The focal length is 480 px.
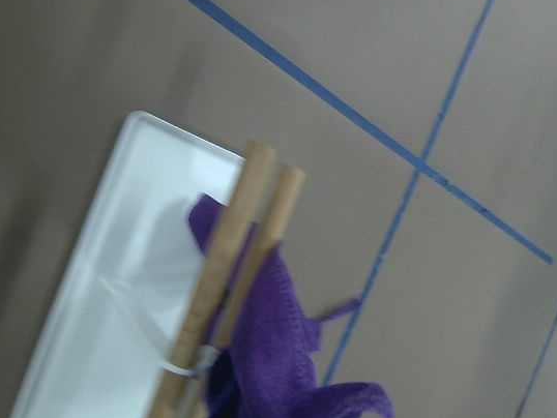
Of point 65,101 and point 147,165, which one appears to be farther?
point 147,165

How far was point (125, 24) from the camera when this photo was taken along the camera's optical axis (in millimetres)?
326

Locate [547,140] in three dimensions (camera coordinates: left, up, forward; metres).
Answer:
(-0.350, 0.090, 0.612)

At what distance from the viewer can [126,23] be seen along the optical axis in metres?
0.327

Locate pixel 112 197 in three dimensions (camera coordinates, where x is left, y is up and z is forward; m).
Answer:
(0.116, 0.008, 0.341)

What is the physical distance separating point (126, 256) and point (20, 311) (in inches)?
2.99

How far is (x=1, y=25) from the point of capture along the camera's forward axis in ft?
0.956

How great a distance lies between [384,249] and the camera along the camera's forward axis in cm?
49.7

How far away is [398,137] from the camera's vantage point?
47.5cm

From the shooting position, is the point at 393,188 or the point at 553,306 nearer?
the point at 393,188

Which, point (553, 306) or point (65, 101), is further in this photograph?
point (553, 306)

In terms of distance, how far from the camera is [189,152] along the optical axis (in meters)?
0.364

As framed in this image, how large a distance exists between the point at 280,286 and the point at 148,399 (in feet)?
0.663

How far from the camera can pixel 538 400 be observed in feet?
2.412

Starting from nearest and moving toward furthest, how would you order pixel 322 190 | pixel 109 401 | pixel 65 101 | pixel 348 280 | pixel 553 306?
pixel 65 101, pixel 109 401, pixel 322 190, pixel 348 280, pixel 553 306

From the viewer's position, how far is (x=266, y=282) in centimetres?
25.5

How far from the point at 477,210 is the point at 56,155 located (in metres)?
0.455

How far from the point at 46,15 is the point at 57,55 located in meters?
0.024

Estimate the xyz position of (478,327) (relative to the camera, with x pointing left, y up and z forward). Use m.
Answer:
(-0.258, -0.153, 0.612)

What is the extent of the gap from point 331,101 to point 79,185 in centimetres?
22.0

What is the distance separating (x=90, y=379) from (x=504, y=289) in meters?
0.512

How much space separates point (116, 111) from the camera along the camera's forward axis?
0.334 m

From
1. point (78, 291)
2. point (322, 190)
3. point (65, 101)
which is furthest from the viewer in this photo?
point (322, 190)
